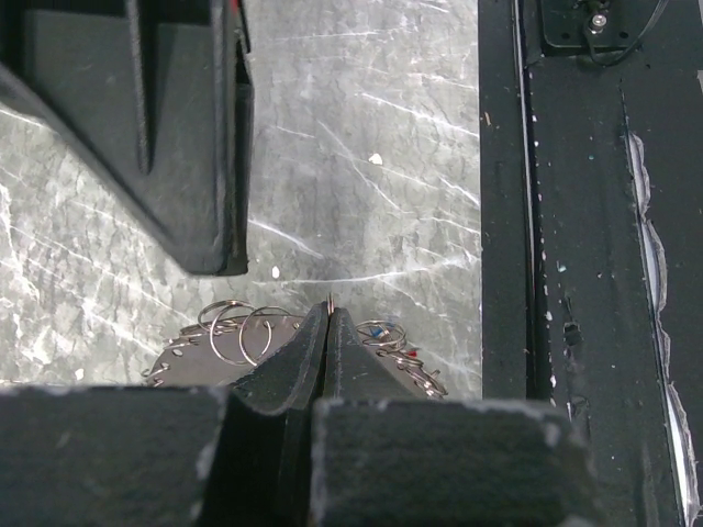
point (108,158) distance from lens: 4.7in
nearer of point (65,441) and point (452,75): Point (65,441)
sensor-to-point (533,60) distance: 12.6in
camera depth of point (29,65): 4.6in
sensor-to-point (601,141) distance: 11.5in
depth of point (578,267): 10.6in
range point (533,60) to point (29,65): 12.6in
